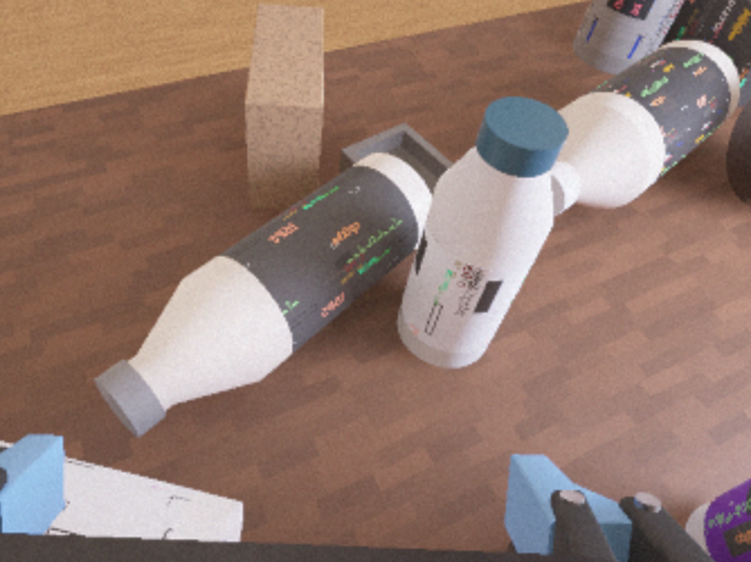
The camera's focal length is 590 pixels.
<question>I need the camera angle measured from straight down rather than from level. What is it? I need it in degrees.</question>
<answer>38</answer>
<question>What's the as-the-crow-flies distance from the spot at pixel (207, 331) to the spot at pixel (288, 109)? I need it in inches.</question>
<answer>5</answer>
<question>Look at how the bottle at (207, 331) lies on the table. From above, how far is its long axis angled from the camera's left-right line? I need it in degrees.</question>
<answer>49</answer>
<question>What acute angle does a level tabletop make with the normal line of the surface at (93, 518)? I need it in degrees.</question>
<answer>72</answer>
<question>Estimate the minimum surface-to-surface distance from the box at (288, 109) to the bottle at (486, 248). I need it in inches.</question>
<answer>3</answer>
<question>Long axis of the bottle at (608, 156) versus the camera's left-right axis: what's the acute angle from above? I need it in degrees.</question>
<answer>44</answer>
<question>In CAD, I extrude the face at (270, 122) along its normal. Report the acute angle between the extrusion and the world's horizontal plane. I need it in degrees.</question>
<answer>0</answer>
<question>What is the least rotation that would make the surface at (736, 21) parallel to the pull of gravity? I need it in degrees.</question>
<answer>0</answer>
